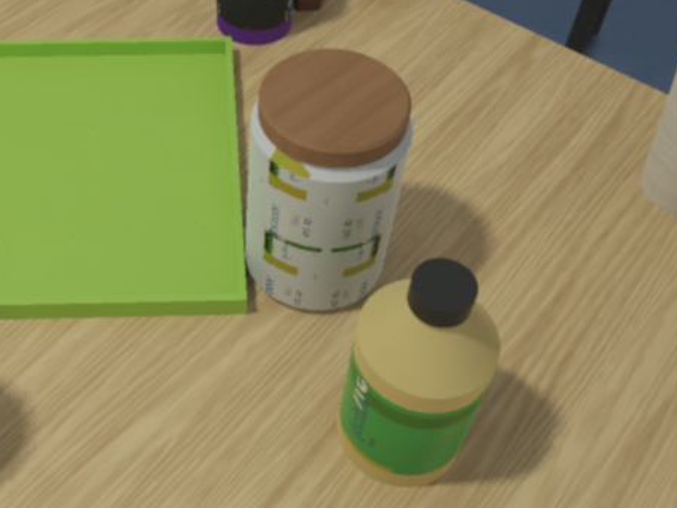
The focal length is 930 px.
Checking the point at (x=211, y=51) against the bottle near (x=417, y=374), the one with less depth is the bottle near (x=417, y=374).
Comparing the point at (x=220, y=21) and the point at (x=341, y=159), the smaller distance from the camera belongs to the point at (x=341, y=159).
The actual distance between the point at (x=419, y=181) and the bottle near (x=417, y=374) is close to two hundred forty-four millimetres.
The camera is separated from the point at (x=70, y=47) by six hundred ninety-four millimetres.
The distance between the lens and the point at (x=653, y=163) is six hundred fifty millimetres.
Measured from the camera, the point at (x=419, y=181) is six hundred fifty-nine millimetres away.
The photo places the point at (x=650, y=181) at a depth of six hundred sixty millimetres.
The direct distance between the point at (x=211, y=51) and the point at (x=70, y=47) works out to one hundred nine millimetres.
